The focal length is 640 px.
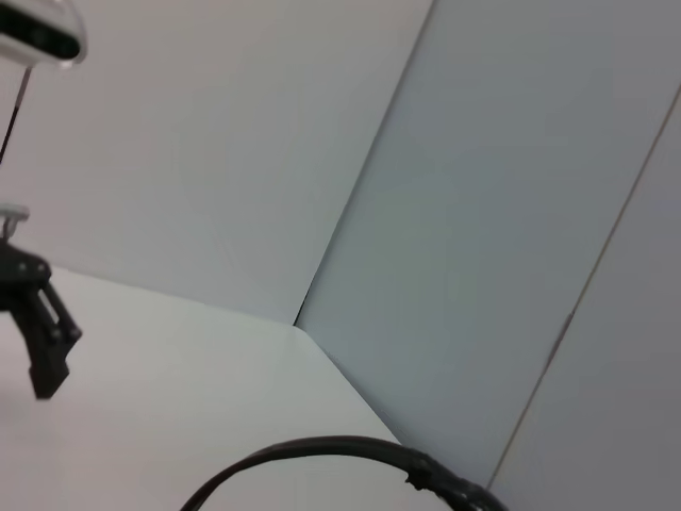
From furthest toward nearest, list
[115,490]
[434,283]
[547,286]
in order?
1. [434,283]
2. [547,286]
3. [115,490]

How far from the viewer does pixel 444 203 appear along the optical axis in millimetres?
730

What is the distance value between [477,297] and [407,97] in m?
0.309

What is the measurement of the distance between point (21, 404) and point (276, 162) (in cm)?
44.5

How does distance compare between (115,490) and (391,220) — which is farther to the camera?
(391,220)

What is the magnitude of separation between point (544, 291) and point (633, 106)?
17.7 cm

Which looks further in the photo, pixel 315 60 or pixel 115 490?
pixel 315 60

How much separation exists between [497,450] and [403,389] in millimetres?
146

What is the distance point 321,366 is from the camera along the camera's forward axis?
79.8 centimetres

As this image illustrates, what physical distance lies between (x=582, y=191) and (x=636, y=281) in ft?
0.338

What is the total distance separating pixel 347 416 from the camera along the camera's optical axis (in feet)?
2.242

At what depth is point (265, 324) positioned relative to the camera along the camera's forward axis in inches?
34.19

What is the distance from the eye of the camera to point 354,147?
0.857 m

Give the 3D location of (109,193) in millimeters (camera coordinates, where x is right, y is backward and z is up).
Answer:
(-275, -748, 74)

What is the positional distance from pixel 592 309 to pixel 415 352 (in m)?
0.219

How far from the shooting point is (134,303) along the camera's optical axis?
2.420 ft

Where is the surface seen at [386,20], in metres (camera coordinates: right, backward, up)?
(0.049, -0.814, 0.297)

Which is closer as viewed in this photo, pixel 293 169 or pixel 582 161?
pixel 582 161

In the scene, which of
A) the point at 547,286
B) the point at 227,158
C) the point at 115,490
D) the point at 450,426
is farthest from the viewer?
the point at 227,158

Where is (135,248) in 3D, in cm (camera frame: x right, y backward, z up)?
(-25.6, -78.2, 1.0)

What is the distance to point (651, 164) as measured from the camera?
533 millimetres

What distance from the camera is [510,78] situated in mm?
691

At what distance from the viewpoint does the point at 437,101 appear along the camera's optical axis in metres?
0.780
